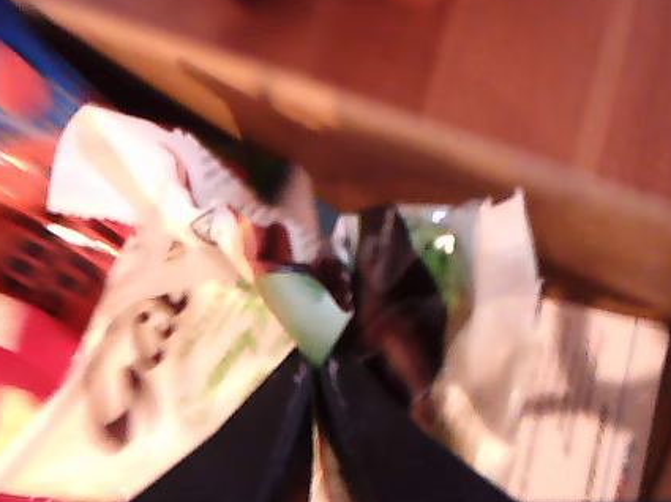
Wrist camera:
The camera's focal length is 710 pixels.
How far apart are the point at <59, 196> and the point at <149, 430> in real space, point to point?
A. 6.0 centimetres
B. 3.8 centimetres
A.
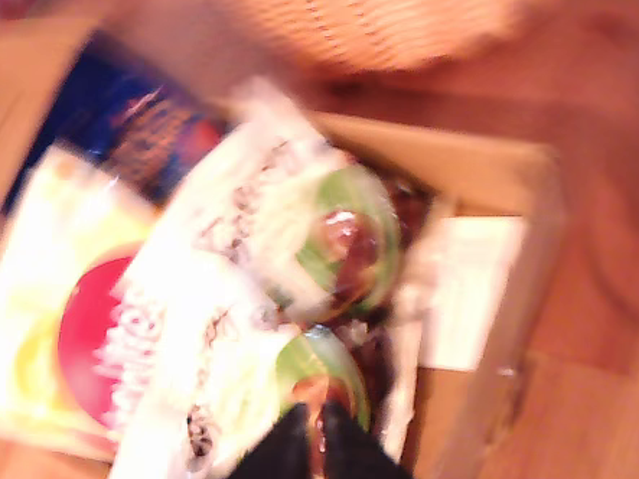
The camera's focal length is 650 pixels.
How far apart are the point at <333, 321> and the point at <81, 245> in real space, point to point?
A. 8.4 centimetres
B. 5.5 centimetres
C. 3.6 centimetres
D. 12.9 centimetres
D.
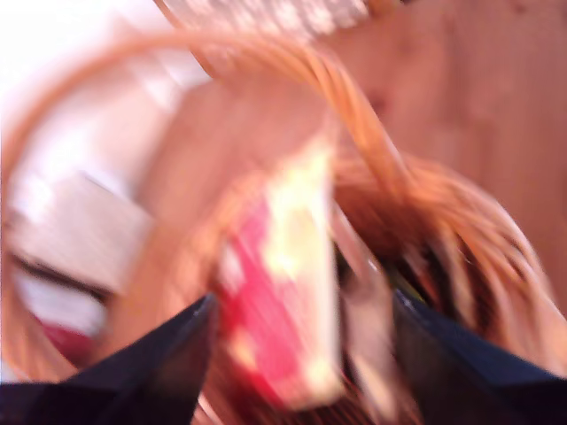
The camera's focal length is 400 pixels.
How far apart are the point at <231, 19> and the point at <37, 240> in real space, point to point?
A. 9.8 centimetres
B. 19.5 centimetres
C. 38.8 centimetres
C.
